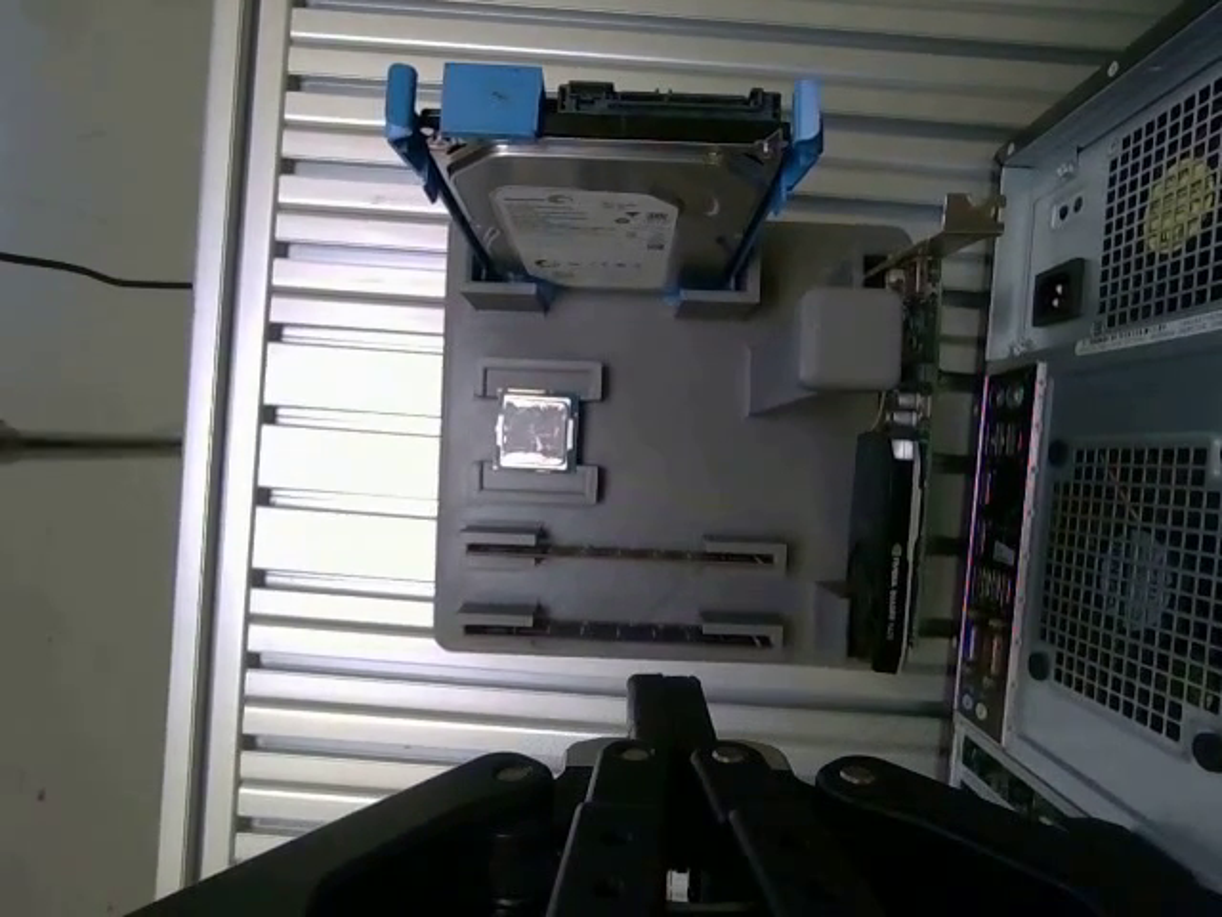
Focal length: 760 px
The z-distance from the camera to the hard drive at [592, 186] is 22.6 cm.
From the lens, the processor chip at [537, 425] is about 33.9 cm away.
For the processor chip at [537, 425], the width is 3.5 cm.
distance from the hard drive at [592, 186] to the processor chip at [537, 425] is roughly 13.3 cm
